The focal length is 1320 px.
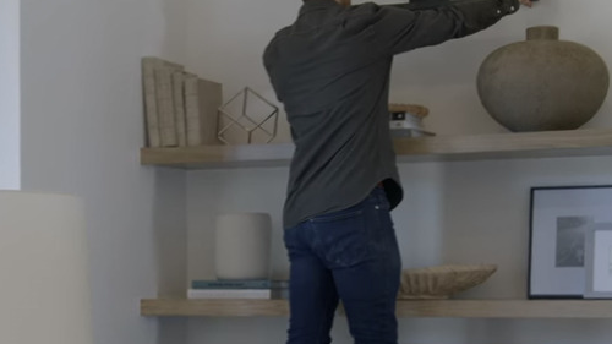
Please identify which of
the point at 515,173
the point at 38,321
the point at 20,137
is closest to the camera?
the point at 38,321

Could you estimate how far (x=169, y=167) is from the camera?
445 centimetres

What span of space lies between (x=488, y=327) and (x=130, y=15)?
4.96 feet

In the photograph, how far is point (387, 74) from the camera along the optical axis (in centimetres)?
372

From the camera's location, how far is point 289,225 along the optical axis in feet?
12.1

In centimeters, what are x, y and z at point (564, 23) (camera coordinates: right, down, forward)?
(81, -46, 413)

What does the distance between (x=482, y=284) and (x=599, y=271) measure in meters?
0.42

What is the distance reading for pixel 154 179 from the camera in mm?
4339

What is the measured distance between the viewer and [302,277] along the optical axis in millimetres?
3667

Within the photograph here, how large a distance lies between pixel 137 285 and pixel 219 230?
31 centimetres

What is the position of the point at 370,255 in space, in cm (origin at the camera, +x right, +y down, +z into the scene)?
(17, 22, 354)

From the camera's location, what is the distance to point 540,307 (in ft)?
12.3

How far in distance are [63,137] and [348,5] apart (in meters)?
0.90

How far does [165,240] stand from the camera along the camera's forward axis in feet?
14.4

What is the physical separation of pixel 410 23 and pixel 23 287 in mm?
1900

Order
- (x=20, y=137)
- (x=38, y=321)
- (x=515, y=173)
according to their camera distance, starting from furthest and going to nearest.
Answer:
(x=515, y=173) > (x=20, y=137) > (x=38, y=321)

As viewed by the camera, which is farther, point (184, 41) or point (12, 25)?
point (184, 41)

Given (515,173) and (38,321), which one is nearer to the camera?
(38,321)

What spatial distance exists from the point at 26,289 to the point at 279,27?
8.55 feet

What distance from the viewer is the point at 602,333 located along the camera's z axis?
404cm

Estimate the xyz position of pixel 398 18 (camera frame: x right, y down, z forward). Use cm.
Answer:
(25, -42, 364)

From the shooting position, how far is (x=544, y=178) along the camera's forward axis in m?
4.14
